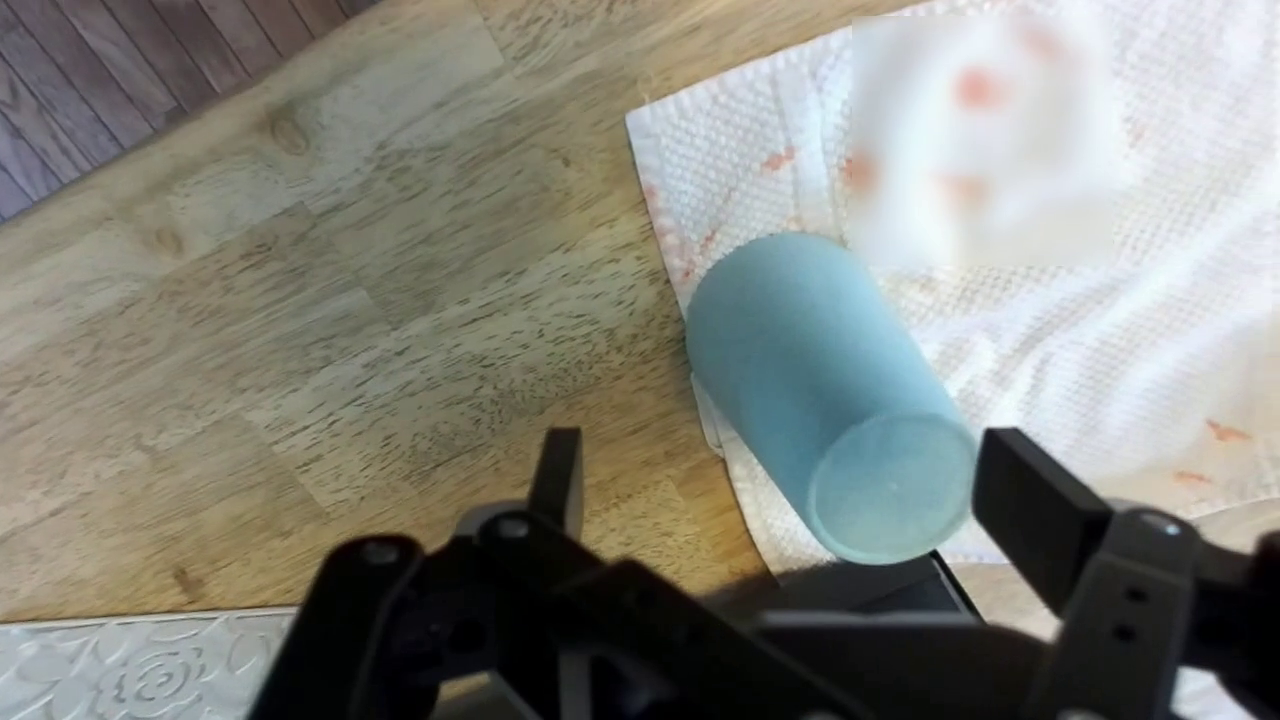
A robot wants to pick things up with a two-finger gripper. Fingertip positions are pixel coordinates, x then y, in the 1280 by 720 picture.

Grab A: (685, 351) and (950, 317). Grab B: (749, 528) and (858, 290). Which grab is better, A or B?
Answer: B

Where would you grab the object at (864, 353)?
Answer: [[772, 508], [909, 324]]

